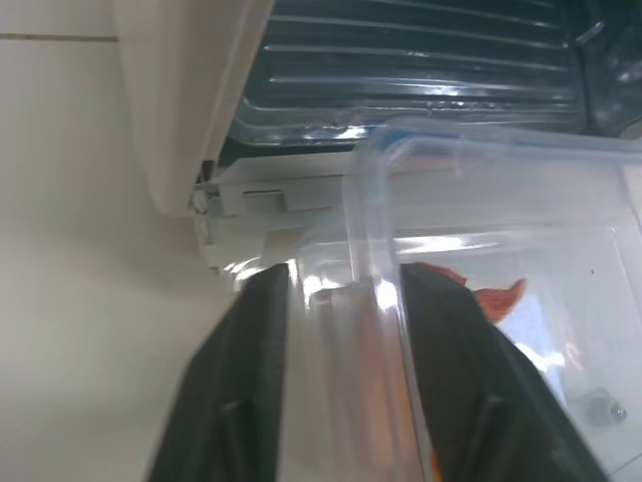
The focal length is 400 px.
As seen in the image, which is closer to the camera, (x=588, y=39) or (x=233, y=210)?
(x=233, y=210)

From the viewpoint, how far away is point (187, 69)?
80 millimetres

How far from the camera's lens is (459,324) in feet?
0.226

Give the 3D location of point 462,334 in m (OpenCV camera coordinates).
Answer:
(0.024, 0.016, 0.067)

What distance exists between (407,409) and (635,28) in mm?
247

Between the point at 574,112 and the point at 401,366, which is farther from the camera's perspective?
the point at 574,112

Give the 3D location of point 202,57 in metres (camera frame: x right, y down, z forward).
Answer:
(-0.023, -0.036, 0.077)

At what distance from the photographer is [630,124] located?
0.207m

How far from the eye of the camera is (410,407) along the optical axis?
8.4 centimetres

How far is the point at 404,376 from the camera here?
8.4cm

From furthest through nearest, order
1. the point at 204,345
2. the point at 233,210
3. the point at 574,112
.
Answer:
the point at 574,112, the point at 233,210, the point at 204,345

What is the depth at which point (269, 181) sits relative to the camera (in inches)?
5.56

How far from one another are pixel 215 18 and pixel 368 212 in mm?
48

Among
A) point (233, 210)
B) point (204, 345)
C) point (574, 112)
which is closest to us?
point (204, 345)

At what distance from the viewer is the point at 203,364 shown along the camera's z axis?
0.217 feet

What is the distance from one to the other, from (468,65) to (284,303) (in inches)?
6.10

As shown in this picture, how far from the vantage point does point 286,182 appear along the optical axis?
5.64 inches

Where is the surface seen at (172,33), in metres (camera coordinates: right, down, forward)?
(-0.028, -0.040, 0.075)

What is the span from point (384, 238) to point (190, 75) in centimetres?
5.4

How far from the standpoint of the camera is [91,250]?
0.484 feet

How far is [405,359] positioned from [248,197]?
0.273 ft

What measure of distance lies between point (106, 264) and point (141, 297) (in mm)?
18
